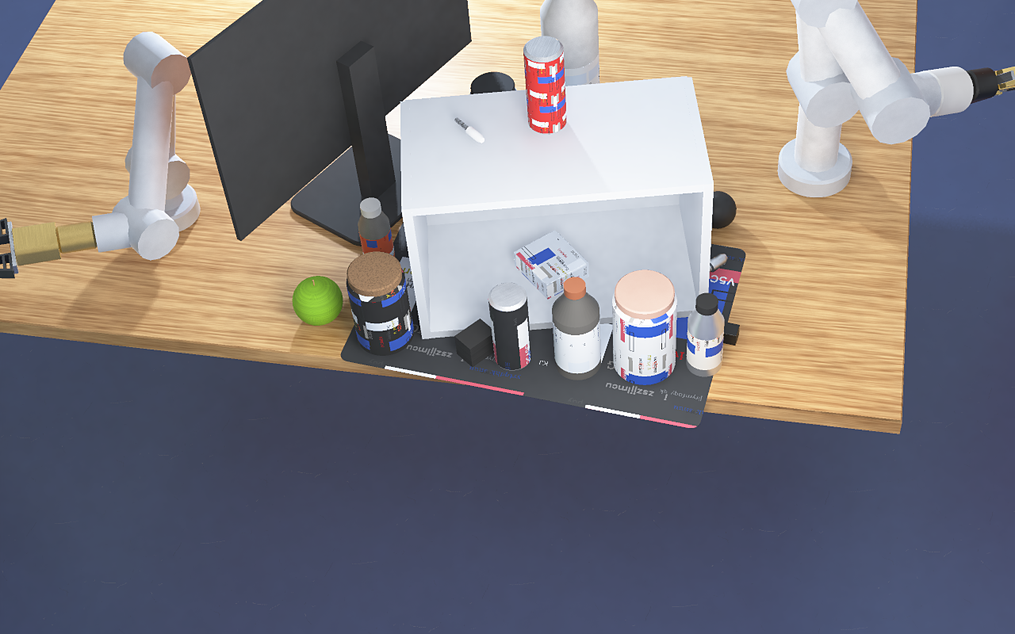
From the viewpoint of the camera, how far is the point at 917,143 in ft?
11.51

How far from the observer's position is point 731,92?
2561 mm

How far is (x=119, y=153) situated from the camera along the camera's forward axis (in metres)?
2.56

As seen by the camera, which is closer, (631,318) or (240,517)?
(631,318)

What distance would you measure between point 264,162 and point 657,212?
0.60 meters

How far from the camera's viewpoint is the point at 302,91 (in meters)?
2.21

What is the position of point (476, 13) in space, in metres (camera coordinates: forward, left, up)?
(2.744, 0.054, 0.537)

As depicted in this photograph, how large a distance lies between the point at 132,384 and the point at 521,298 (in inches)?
52.88

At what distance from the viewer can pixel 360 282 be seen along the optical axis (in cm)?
213.5

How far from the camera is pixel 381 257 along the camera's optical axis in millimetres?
2164

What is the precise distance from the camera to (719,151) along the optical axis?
2.47 m

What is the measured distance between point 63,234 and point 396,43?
1.856 ft

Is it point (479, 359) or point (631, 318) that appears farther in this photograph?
point (479, 359)

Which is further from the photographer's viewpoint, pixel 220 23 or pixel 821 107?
pixel 220 23

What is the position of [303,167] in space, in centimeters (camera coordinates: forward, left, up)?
(228.6, 30.0, 22.0)

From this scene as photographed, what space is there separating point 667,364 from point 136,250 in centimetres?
76.8

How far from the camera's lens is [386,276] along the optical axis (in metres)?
2.14
